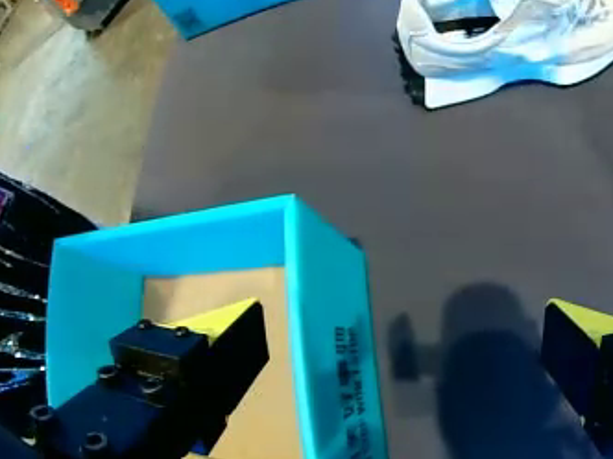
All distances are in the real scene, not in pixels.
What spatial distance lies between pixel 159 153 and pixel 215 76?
140 mm

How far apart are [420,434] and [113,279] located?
14.18 inches

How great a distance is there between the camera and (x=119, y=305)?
427 mm

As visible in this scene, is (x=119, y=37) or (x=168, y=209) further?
(x=119, y=37)

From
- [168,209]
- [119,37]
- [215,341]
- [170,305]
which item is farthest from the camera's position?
[119,37]

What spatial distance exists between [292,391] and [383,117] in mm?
300

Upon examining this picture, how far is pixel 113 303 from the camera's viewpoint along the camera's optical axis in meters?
0.419

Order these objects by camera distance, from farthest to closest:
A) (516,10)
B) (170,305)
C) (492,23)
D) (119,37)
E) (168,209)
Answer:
(119,37), (168,209), (170,305), (492,23), (516,10)

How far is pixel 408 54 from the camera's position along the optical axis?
0.331 meters

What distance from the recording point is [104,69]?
2.404 m

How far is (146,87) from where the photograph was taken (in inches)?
80.07

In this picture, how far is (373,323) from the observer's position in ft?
1.128

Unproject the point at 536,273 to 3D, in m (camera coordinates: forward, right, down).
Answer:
(0.293, 0.193, 0.045)

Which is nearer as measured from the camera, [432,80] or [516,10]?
[516,10]

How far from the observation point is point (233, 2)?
540mm

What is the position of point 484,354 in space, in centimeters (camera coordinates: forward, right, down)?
(29.5, 14.2, 11.2)

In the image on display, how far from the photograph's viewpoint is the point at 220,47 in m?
0.567

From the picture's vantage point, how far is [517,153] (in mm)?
327

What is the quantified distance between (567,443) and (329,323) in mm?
227

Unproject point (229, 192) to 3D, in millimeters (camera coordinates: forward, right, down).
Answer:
(458, -92, -41)

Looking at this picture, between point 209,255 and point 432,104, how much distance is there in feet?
0.884

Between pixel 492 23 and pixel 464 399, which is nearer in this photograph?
pixel 464 399

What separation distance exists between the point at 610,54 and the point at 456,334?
0.326m
